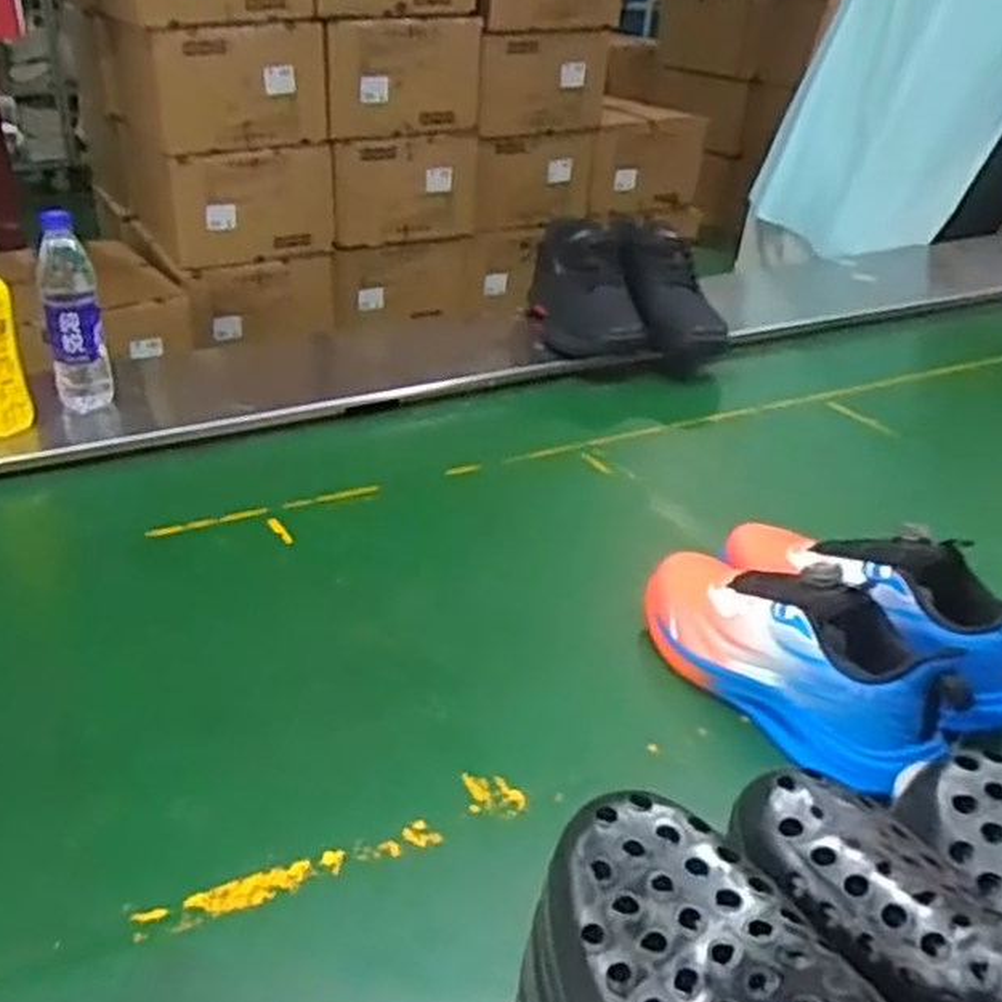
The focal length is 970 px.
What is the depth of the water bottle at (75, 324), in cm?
116.7
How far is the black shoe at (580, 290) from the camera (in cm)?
140.4
